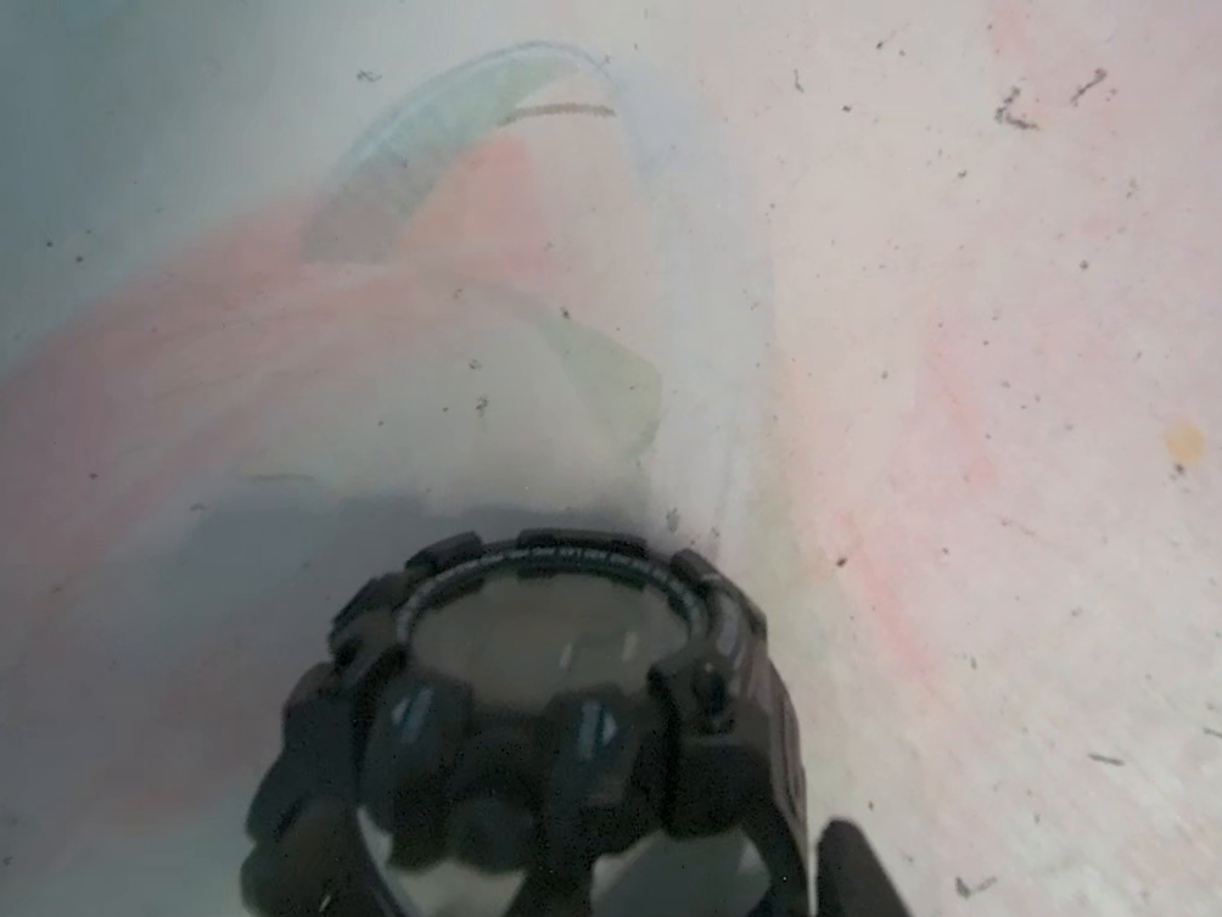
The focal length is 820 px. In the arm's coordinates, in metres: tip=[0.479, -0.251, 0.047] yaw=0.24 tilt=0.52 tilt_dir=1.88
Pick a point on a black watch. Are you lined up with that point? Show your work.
Black watch: pixel (534, 766)
Where the gripper would land: (710, 732)
Offset right in the image ≈ -0.018 m
Offset up in the image ≈ 0.012 m (measured in the arm's xy plane; from this camera angle, the point appears below the landing spot)
Image right, in the arm's axes = (cos(yaw), sin(yaw)) = (cos(0.24), sin(0.24)) = (0.971, 0.238)
Image up, in the arm's axes = (-sin(yaw), cos(yaw)) = (-0.238, 0.971)
Move = offset right × image right + offset up × image up = -0.018 × (0.971, 0.238) + 0.012 × (-0.238, 0.971) = (-0.020, 0.007) m
New position = tip + move = (0.479, -0.251) + (-0.020, 0.007) = (0.459, -0.244) m
Length of the move = √((-0.020)² + 0.007²) = 0.021 m
Lined up (within 0.02 m)? 0.021 ≥ 0.02, so no
